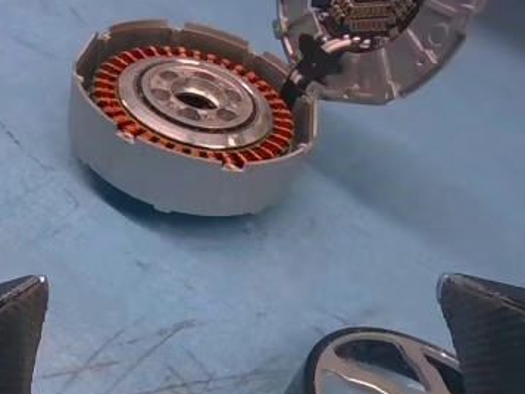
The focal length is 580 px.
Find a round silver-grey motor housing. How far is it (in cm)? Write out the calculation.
Position in the image: (208, 109)
Endpoints: (69, 107), (315, 131)
Apparent size = sqrt((315 - 69)^2 + (131 - 107)^2) = 247 px
Real size ≈ 9.4 cm
Depth = focal length * real size / apparent size = 580 * 9.4 / 247 = 22.1 cm
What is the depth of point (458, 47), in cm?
18.7
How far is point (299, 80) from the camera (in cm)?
23.1
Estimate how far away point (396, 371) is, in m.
0.18
